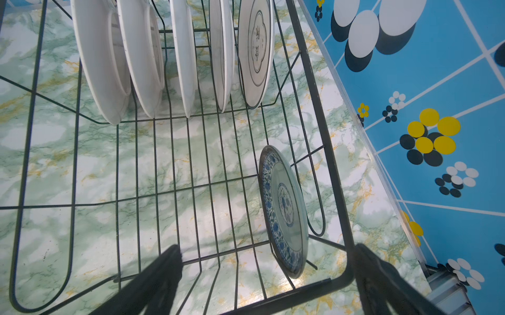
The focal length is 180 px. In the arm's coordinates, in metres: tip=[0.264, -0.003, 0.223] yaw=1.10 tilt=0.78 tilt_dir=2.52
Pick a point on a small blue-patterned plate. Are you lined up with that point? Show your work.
Small blue-patterned plate: at (284, 210)
Spot straight below the gripper: (244, 226)
Error right in the picture ≈ 0.042 m
Error up in the picture ≈ 0.024 m
Picture right, in the arm's axes = (cos(yaw), sin(yaw)) = (cos(1.10), sin(1.10)) = (0.454, 0.891)
Picture up, in the arm's axes = (-sin(yaw), cos(yaw)) = (-0.891, 0.454)
Move = error right * picture right + error up * picture up = 0.042 * (0.454, 0.891) + 0.024 * (-0.891, 0.454) = (-0.002, 0.048) m
Target = tip + move = (0.264, -0.003) + (-0.002, 0.048) = (0.262, 0.045) m
Length of the move = sqrt((-0.002)^2 + 0.048^2) = 0.048 m
Lined up (within 0.02 m)? 0.048 >= 0.02, so no
